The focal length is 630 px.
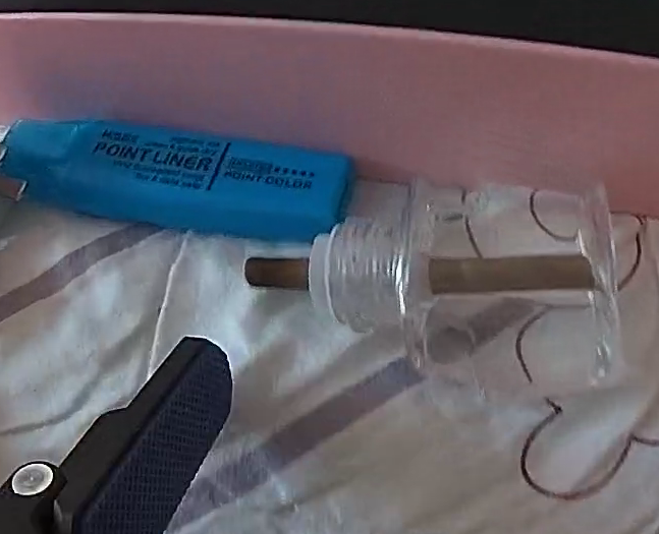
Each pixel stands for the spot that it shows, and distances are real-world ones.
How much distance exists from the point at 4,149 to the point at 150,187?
0.05 metres

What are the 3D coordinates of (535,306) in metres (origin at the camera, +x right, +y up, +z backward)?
(0.041, -0.009, -0.123)

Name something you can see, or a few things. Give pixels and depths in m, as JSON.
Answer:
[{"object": "wooden stick", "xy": [481, 280], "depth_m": 0.118}, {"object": "blue marker pen", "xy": [195, 174], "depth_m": 0.143}]

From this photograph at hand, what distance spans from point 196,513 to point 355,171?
0.08 metres

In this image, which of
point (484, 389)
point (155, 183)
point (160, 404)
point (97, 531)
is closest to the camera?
point (97, 531)

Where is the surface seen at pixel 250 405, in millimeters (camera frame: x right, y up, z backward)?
(-17, -28, -124)

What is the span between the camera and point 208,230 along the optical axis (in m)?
0.14

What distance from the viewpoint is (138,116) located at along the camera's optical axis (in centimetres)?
15.4

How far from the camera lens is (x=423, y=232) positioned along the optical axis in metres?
0.13

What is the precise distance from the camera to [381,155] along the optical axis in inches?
5.43

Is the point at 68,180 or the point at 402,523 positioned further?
the point at 68,180

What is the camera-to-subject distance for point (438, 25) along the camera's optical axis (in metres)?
0.10

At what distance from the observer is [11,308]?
14.6 centimetres

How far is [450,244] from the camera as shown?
134mm

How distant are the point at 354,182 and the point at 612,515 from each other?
0.300 feet

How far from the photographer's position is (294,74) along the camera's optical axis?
0.410 ft

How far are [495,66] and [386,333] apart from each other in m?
0.06

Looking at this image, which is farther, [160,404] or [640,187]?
[640,187]
